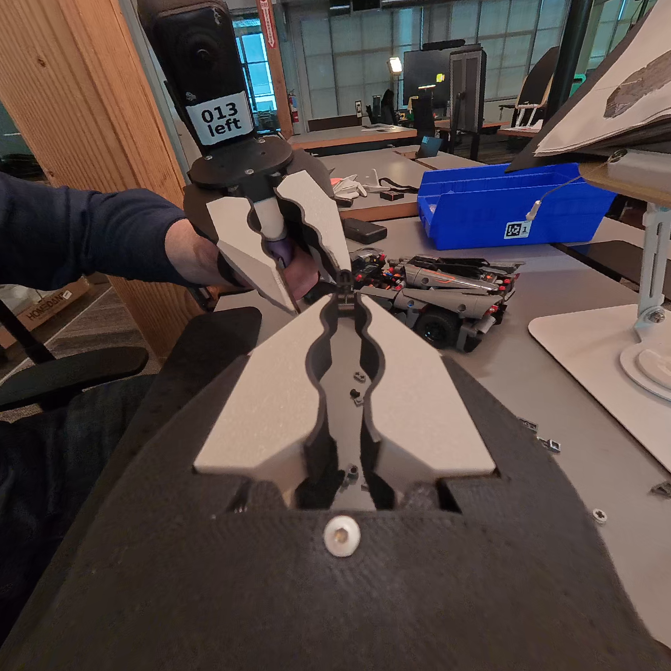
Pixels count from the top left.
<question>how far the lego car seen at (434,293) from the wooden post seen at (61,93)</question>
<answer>26.1 inches</answer>
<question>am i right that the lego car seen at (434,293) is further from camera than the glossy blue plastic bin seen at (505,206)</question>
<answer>Nope</answer>
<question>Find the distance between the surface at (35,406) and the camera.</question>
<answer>56.5 inches</answer>
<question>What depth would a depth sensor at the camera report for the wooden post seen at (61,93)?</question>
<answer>19.2 inches</answer>
